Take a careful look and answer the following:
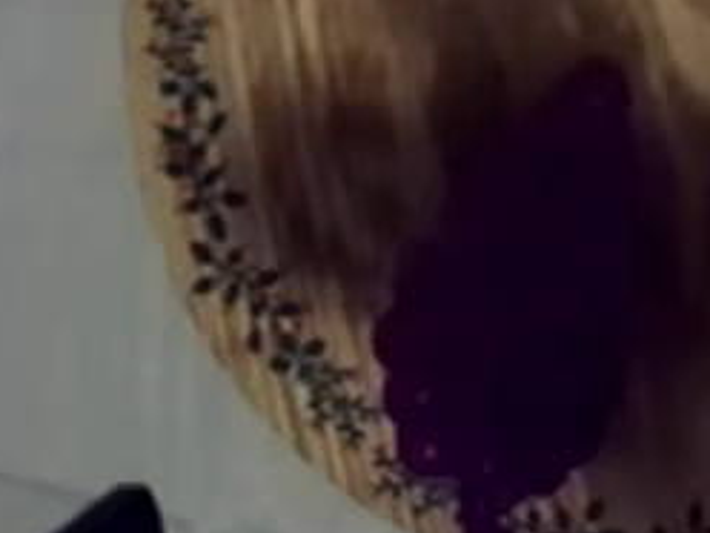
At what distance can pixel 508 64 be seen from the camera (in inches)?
11.70

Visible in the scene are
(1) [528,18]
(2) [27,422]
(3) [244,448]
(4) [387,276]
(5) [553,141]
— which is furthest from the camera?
(2) [27,422]

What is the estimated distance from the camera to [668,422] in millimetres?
298

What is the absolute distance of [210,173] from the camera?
1.088ft

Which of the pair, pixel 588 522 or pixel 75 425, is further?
pixel 75 425

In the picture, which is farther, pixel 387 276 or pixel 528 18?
pixel 387 276

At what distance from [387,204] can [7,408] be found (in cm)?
17.1

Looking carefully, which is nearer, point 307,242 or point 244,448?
point 307,242

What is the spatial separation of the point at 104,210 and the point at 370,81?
0.338ft

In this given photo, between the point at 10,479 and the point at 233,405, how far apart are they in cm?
10.8

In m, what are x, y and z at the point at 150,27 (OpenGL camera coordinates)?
(-0.063, 0.071, -0.329)

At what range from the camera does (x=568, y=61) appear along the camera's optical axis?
0.952ft

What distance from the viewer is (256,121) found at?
32.4 centimetres

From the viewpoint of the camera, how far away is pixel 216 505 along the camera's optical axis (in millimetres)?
365

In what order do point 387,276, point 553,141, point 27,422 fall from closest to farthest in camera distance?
point 553,141 < point 387,276 < point 27,422

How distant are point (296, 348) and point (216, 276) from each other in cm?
3.3

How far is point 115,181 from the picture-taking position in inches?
13.92

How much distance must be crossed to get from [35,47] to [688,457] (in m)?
0.242

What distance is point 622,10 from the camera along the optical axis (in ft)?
0.925

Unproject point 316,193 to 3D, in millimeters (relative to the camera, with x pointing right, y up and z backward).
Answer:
(-11, 21, -322)

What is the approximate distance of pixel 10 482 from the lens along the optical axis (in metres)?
0.399

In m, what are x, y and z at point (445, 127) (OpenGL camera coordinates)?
(0.025, 0.038, -0.307)
